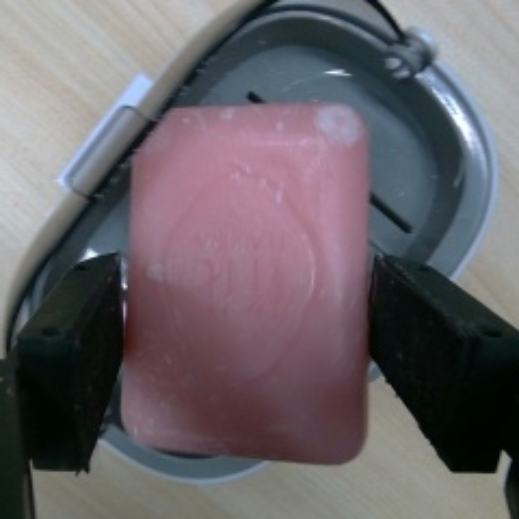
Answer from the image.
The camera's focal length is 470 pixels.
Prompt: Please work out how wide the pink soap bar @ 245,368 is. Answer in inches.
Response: 1.8

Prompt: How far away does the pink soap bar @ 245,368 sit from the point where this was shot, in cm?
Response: 9.0

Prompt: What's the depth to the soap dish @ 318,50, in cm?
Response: 13.9

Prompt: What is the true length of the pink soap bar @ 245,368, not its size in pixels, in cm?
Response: 6.9

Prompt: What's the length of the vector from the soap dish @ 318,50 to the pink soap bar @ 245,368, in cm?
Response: 10.0

